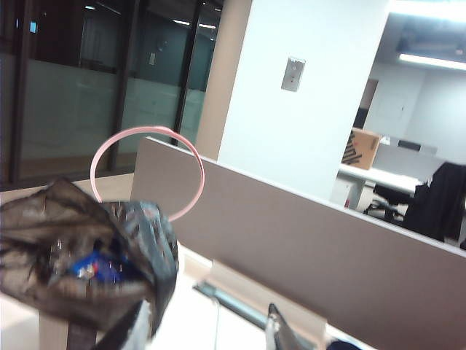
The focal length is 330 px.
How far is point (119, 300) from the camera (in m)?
0.474
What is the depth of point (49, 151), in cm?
323.1
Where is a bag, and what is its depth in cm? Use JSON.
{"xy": [81, 259], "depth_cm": 53.0}
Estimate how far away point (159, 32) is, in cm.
401.5
